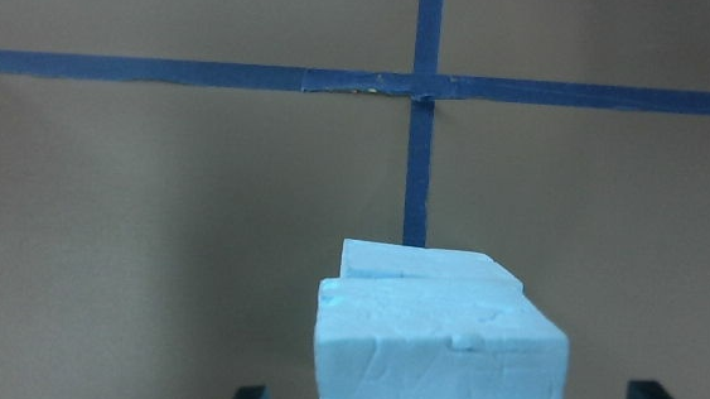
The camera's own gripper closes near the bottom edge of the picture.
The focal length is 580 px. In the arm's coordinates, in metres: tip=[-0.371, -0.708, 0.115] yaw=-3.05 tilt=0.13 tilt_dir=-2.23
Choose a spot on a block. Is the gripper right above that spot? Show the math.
Block: pixel (440, 373)
Spot straight below the gripper: (437, 380)
Gap right in the image ≈ 0.001 m
Gap up in the image ≈ 0.002 m
Image right, in the arm's axes = (cos(yaw), sin(yaw)) = (cos(-3.05), sin(-3.05)) = (-0.996, -0.091)
Image up, in the arm's axes = (-sin(yaw), cos(yaw)) = (0.091, -0.996)
Move = gap right × image right + gap up × image up = 0.001 × (-0.996, -0.091) + 0.002 × (0.091, -0.996) = (-0.001, -0.002) m
Goal = tip + move = (-0.371, -0.708) + (-0.001, -0.002) = (-0.372, -0.710) m
Distance to move = √((-0.001)² + (-0.002)²) = 0.002 m
Lined up (within 0.02 m)? 0.002 < 0.02, so yes
